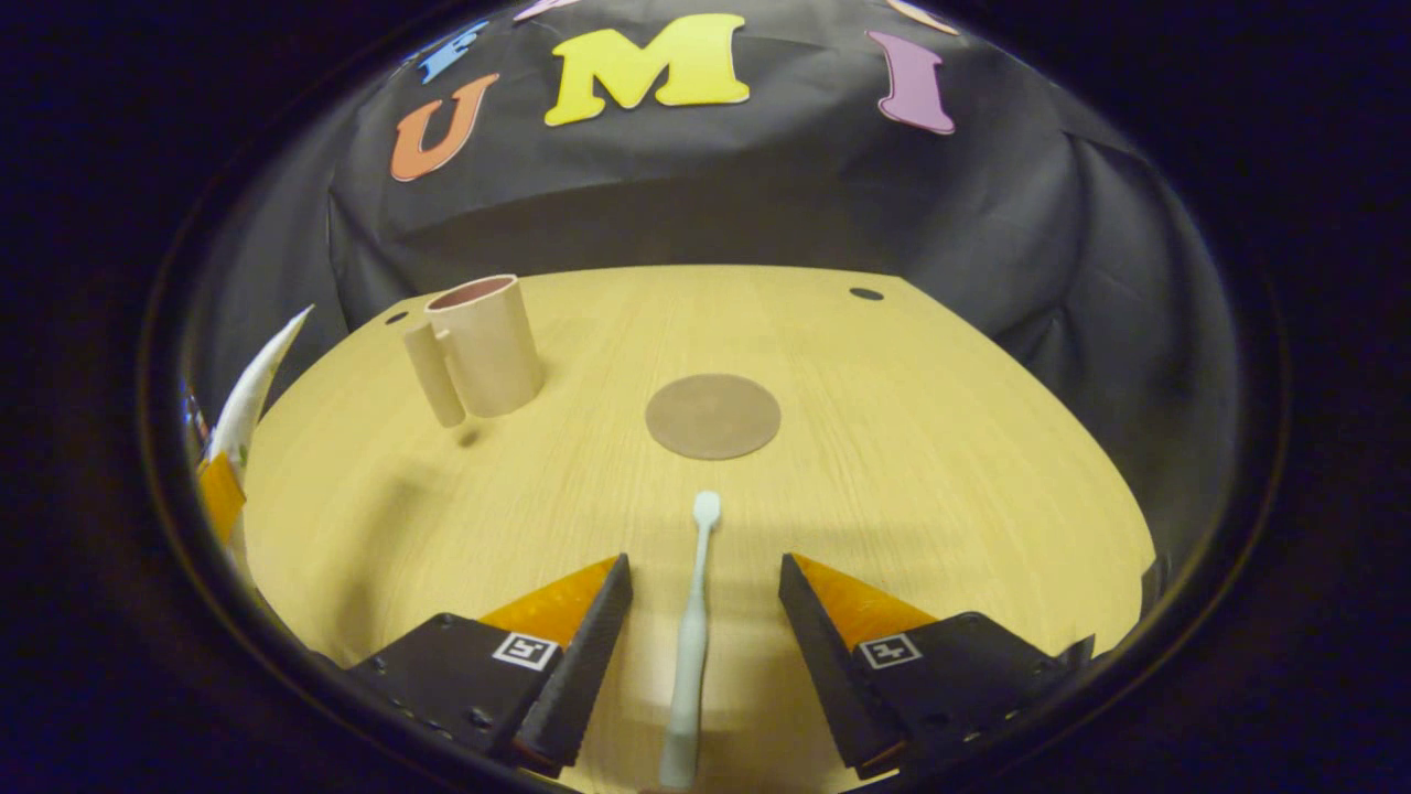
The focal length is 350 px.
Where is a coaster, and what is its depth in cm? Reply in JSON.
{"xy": [712, 416], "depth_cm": 23.9}
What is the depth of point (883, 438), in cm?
21.9
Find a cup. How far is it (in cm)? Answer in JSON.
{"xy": [485, 344], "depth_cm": 20.1}
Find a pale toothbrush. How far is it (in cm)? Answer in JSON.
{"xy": [692, 618], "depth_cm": 12.0}
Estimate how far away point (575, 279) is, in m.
0.541
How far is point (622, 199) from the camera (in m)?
0.487
